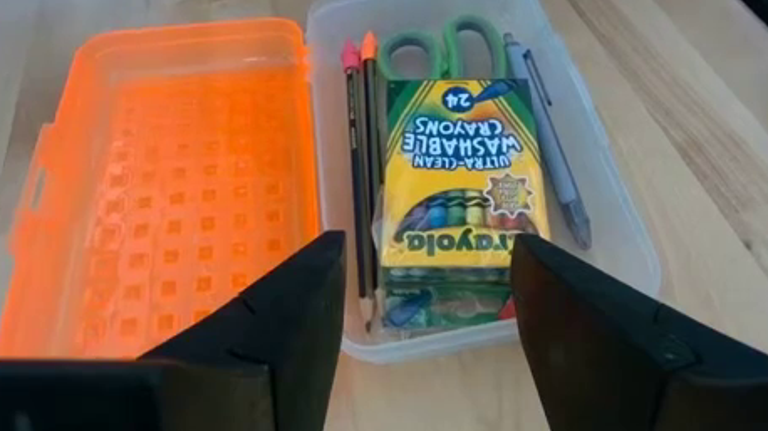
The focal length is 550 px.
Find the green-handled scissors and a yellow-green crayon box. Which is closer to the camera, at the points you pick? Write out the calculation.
Green-handled scissors: pixel (446, 54), depth ~ 32.6 cm
Yellow-green crayon box: pixel (465, 178), depth ~ 24.1 cm
Compare the depths: 24.1 < 32.6
Answer: yellow-green crayon box
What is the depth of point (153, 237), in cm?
28.1
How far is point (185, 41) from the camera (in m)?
0.337
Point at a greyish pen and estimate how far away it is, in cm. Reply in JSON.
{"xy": [520, 59], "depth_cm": 31.2}
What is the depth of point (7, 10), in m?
0.443
